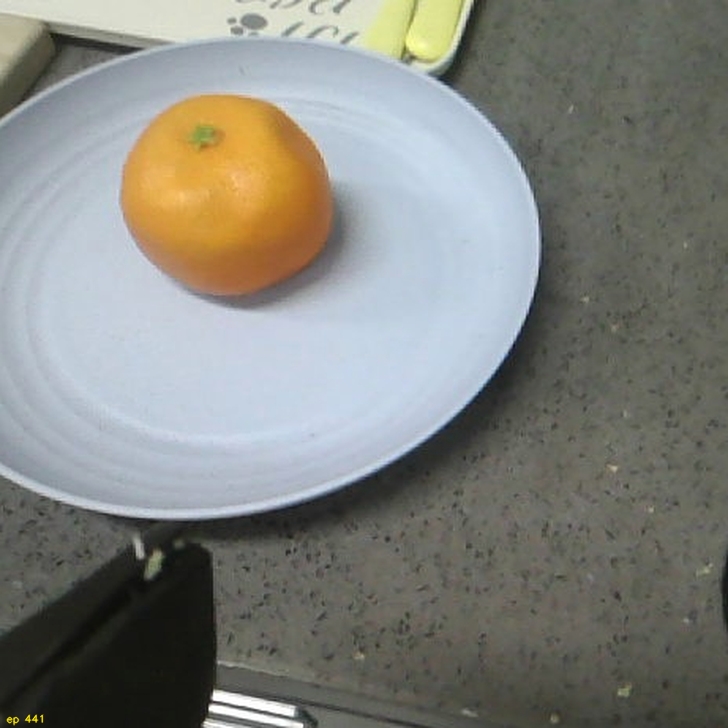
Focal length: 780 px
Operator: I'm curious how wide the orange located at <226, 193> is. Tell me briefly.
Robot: roughly 71mm
